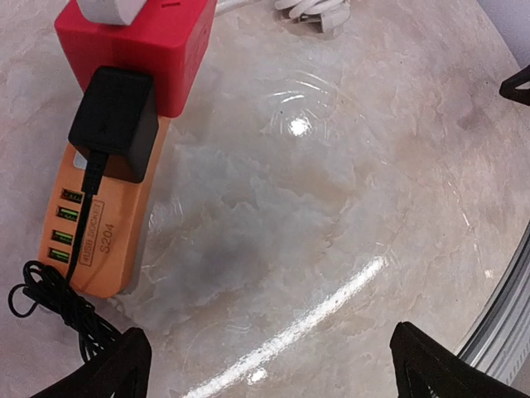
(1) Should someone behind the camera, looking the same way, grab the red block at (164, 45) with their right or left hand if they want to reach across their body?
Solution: right
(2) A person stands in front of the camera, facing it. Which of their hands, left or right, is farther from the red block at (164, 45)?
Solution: left
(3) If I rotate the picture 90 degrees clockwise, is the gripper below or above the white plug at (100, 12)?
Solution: below
